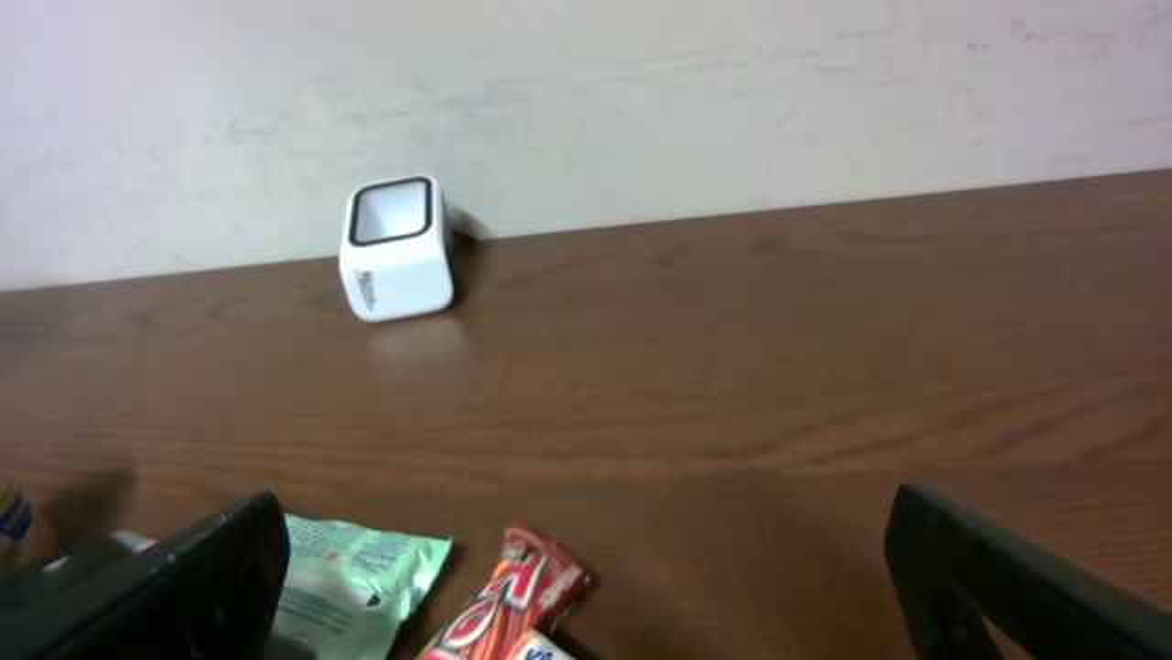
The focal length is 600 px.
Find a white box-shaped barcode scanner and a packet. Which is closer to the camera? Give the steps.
White box-shaped barcode scanner: pixel (392, 257), depth ≈ 47.3 cm
Packet: pixel (359, 578), depth ≈ 25.7 cm
Comparison: 25.7 < 47.3
Answer: packet
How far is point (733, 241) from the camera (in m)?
0.529
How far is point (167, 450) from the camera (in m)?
0.400
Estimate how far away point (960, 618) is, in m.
0.083
